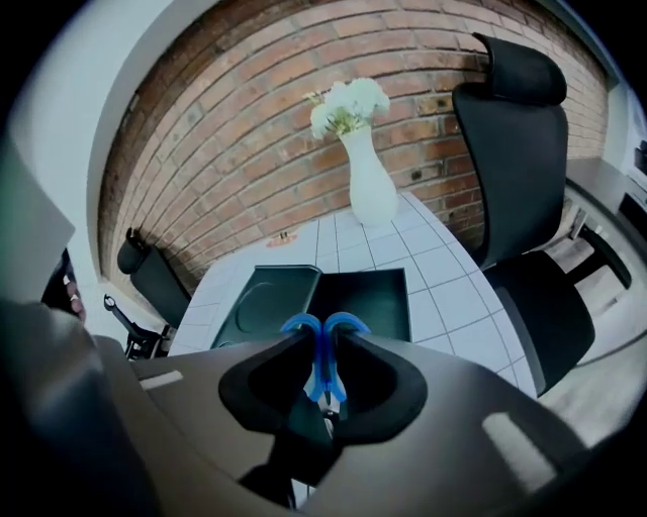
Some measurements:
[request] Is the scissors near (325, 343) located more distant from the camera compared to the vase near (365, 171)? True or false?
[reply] False
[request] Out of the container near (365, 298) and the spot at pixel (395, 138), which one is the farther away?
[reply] spot at pixel (395, 138)
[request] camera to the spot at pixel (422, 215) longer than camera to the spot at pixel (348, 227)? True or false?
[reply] False
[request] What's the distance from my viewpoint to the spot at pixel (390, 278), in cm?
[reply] 23.6
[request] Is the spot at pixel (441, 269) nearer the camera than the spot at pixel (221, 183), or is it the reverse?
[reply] spot at pixel (441, 269)
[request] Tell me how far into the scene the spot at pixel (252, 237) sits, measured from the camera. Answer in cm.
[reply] 51.8
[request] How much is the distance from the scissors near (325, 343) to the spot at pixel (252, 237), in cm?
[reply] 50.8
